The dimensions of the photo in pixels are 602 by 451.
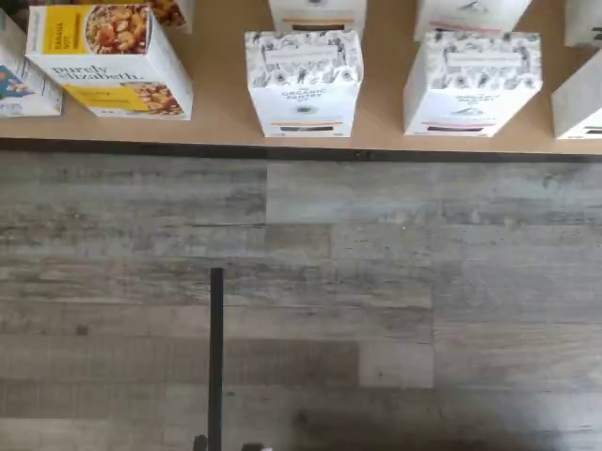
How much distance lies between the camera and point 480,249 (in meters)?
0.831

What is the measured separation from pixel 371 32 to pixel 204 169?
31.5cm

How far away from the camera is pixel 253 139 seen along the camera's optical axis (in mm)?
789

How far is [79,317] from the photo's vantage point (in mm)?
840

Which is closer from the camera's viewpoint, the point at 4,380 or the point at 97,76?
the point at 97,76

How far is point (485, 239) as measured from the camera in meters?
0.833

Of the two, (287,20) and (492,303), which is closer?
(287,20)

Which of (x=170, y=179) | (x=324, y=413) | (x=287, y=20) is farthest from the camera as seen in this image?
(x=170, y=179)

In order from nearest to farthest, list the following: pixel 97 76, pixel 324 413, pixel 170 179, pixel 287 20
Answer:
pixel 97 76
pixel 287 20
pixel 324 413
pixel 170 179

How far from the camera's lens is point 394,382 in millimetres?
810

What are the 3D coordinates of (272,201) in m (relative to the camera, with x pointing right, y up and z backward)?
(-0.055, 0.052, -0.852)

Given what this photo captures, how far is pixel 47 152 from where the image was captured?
2.865ft

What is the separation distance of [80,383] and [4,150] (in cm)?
37.5

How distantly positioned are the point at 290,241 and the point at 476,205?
0.281 m

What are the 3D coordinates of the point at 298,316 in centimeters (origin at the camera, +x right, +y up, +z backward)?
(-1.5, -11.8, -82.9)

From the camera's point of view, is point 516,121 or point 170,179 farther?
point 170,179

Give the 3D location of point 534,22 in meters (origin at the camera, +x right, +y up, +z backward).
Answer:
(0.325, 0.308, -0.822)

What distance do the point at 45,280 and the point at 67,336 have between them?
0.297 feet

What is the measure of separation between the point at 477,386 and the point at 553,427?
0.117 m

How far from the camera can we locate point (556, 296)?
0.820 m

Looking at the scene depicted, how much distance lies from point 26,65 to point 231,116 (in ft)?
0.850

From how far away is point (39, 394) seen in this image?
2.723 ft

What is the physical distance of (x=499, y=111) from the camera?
668 mm
